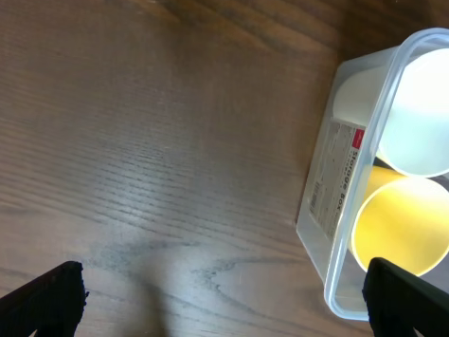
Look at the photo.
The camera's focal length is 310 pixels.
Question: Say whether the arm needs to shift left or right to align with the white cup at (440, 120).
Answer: Right

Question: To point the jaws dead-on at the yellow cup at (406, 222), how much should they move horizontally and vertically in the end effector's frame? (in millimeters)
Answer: Right by 148 mm, then down by 72 mm

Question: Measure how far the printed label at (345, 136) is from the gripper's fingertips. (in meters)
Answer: Roughly 0.160 m

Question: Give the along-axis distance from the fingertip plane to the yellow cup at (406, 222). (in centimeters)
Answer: Roughly 12.5 cm

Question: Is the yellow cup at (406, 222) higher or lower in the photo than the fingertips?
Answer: Higher

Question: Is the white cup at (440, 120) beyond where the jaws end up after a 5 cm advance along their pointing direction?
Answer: Yes

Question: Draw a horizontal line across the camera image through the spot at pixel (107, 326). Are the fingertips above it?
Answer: Yes

